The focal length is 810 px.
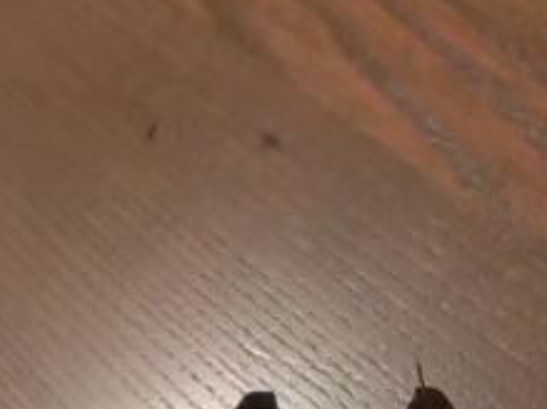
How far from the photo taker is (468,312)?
20.2 cm

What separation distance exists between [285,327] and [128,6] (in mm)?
110

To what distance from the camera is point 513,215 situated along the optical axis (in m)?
0.20

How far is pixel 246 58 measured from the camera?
0.23 metres

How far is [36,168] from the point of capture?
256mm

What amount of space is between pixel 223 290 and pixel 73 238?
0.169ft

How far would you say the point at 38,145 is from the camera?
10.10 inches

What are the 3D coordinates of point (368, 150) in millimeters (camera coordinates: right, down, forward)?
(26, -15, 217)

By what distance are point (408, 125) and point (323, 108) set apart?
0.03 meters

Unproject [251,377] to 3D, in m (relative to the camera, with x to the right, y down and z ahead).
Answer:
(-0.005, 0.046, 0.222)

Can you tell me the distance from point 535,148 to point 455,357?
5.7cm

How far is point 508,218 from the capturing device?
0.660ft

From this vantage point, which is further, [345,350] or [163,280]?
[163,280]

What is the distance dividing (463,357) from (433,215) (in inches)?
1.44

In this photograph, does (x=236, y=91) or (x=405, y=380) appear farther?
(x=236, y=91)

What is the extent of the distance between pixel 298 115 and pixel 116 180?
0.06m

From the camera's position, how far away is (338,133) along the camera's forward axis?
0.22m

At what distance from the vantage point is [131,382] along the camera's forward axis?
23.6 centimetres

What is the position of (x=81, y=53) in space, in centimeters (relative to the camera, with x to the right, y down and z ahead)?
(-5.9, -4.7, 25.5)

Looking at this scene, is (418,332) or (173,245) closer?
(418,332)

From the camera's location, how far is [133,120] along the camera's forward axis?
24.5 centimetres
